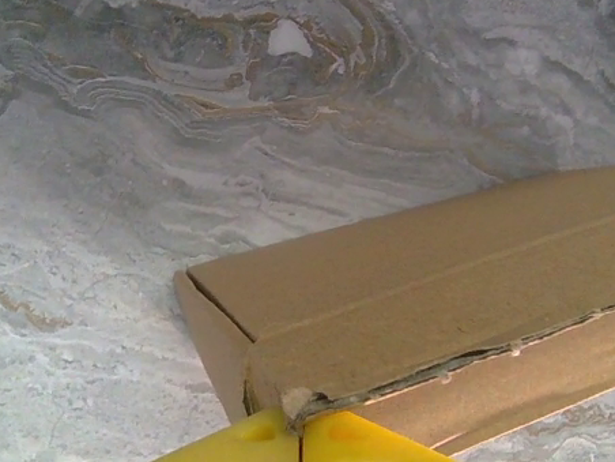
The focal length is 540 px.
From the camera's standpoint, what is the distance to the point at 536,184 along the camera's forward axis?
0.267 meters

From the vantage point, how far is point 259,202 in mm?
250

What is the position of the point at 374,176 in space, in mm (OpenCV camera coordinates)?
(33, -27, 269)

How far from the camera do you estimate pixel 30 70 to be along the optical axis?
0.219 m

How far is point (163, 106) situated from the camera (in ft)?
0.776

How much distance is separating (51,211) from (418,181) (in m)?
0.175

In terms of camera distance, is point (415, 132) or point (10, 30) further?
point (415, 132)

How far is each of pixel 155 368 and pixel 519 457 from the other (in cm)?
20.5

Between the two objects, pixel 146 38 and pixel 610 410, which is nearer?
pixel 146 38

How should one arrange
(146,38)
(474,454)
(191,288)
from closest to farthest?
(191,288), (146,38), (474,454)

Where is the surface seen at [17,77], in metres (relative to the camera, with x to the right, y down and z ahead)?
(-0.121, -0.064, 0.217)

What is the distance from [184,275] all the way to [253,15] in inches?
4.91

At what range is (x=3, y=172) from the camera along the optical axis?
216 millimetres

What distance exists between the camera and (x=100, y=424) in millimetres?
228

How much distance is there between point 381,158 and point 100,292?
0.484ft

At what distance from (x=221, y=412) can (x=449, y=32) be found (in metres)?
0.223

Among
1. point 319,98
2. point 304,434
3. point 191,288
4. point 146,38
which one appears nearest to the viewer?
point 304,434

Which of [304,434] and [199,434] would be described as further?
[199,434]

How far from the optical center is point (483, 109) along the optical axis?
288 millimetres

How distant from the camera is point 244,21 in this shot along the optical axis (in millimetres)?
247

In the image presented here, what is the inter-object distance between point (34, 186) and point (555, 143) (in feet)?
0.882

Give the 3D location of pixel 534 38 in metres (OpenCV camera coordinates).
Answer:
(0.125, -0.106, 0.298)

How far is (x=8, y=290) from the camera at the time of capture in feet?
0.711
